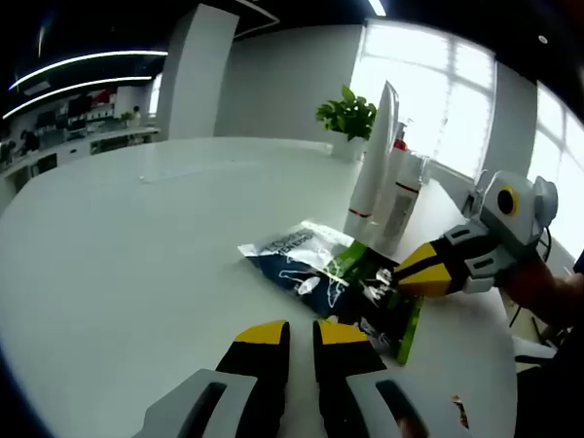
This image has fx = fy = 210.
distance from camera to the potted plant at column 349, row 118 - 0.831 m
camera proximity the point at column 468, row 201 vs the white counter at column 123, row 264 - the white counter at column 123, row 264
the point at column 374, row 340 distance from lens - 0.113 m
